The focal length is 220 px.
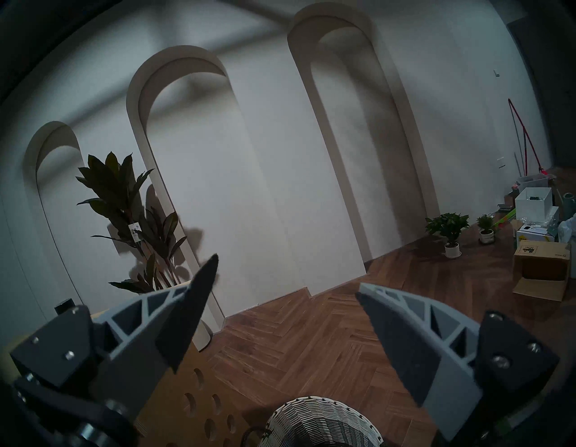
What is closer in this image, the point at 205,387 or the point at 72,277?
the point at 205,387

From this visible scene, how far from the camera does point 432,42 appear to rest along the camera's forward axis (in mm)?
1547

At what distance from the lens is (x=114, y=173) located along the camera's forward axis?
4.109 ft

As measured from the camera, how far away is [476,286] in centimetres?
111.6

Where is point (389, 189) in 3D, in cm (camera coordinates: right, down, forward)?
(93.0, -30.7, 189.6)

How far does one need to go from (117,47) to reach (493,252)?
10.555ft

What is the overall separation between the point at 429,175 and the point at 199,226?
1979mm

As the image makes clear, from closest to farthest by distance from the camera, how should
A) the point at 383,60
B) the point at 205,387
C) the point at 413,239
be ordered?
1. the point at 205,387
2. the point at 383,60
3. the point at 413,239

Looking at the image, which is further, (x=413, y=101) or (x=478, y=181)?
(x=478, y=181)

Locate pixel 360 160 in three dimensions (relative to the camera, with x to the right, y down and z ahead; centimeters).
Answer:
(64.8, -54.4, 183.9)

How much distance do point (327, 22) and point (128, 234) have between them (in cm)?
233.7

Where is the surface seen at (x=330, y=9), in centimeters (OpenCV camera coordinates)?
(38.0, -180.3, 152.9)

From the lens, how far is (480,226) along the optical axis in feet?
4.74

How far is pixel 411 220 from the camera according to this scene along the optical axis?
195.5cm

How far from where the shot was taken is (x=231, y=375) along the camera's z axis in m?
1.20

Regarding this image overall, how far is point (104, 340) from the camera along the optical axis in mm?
60

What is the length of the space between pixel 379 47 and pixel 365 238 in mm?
1673

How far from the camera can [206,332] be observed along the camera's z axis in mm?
1621

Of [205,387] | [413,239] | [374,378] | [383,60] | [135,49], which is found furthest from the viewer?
[413,239]

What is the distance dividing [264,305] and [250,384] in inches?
32.01

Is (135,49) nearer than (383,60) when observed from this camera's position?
Yes

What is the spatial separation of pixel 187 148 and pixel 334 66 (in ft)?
4.58

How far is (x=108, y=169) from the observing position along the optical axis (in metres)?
1.21
